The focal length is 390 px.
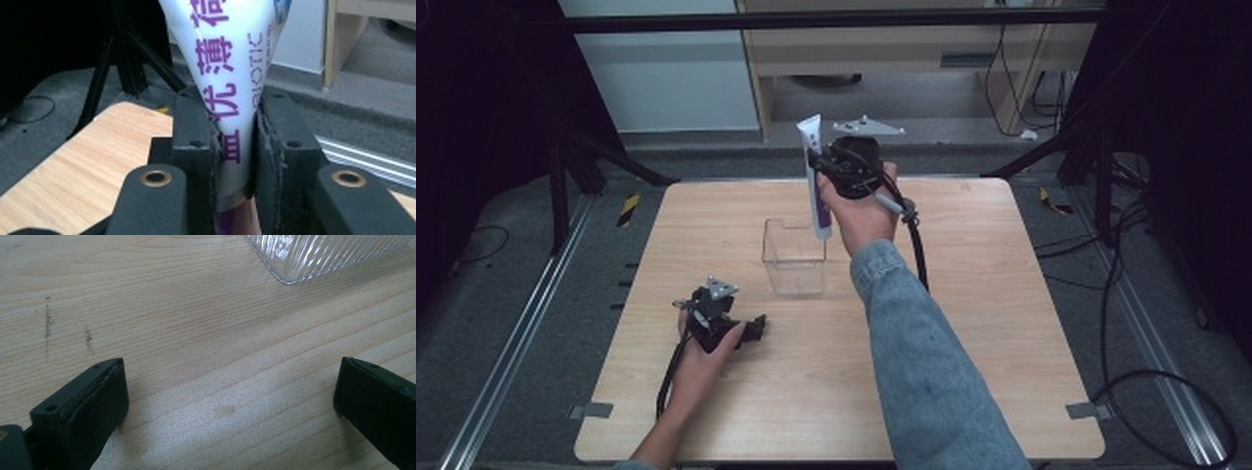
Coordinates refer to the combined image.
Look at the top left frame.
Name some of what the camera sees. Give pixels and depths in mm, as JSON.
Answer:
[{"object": "tube", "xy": [223, 31], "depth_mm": 81}]

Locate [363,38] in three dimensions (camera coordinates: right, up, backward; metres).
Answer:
(0.723, 0.369, -1.796)

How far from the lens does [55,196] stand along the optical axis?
47.0cm

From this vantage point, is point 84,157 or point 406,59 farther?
point 406,59

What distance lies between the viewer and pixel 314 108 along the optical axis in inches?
57.98

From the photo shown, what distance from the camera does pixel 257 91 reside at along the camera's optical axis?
89 mm

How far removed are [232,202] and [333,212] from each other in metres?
0.035

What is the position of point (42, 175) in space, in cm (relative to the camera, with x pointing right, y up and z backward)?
(-21.7, -7.5, -50.2)

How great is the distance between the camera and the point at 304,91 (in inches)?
61.20

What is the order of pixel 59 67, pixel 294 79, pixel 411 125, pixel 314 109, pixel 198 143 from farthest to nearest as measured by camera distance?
1. pixel 59 67
2. pixel 294 79
3. pixel 314 109
4. pixel 411 125
5. pixel 198 143

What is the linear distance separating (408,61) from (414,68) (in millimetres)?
54

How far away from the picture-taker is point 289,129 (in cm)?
8.3

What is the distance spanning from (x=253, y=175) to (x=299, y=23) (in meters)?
1.428

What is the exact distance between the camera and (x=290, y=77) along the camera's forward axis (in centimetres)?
159.9

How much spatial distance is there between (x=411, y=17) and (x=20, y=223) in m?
1.244

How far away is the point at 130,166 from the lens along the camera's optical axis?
0.496 meters

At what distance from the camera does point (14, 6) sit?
144.4 centimetres

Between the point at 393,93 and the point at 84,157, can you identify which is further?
the point at 393,93
